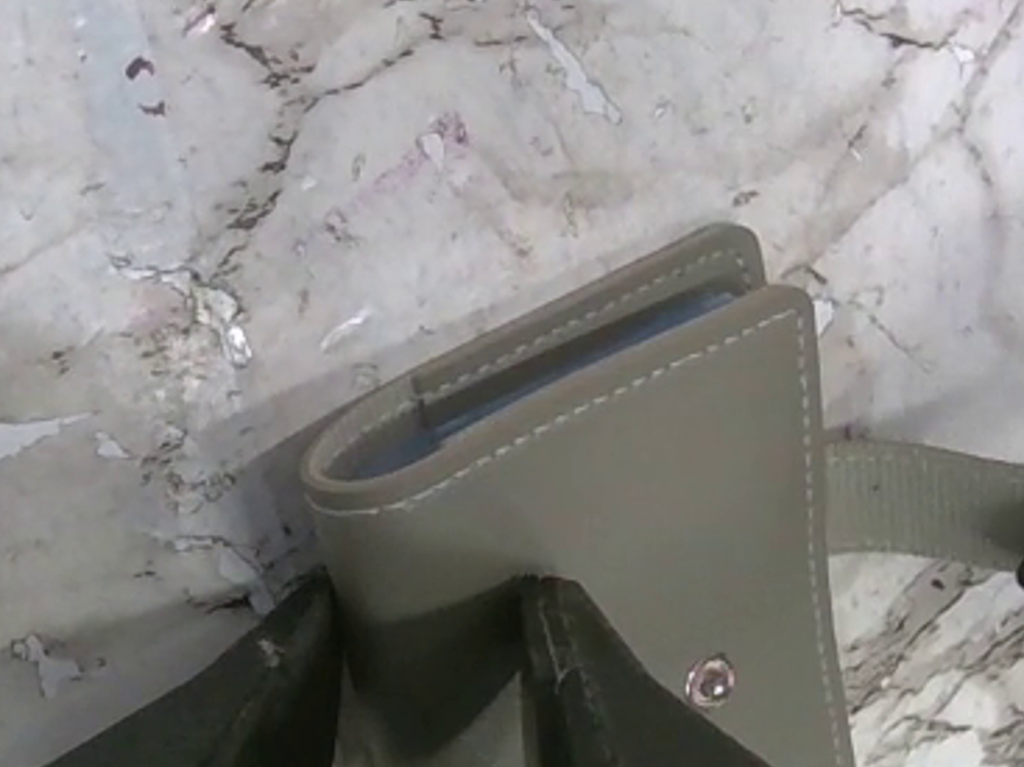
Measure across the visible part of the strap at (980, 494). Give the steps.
True span ≈ 1.8 cm
Opposite edges: (973, 563), (985, 458)
Span in the image = √((985 − 973)² + (563 − 458)²) = 106 px
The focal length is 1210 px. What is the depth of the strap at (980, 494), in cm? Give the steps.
Distance from the camera = focal length × true span ÷ span in the image = 1210 × 1.8 ÷ 106 = 20.5 cm
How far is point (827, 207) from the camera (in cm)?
18.8
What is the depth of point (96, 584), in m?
0.134
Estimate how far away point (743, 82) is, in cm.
17.2
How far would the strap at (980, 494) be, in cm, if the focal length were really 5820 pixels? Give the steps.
Distance from the camera = focal length × true span ÷ span in the image = 5820 × 1.8 ÷ 106 = 98.8 cm
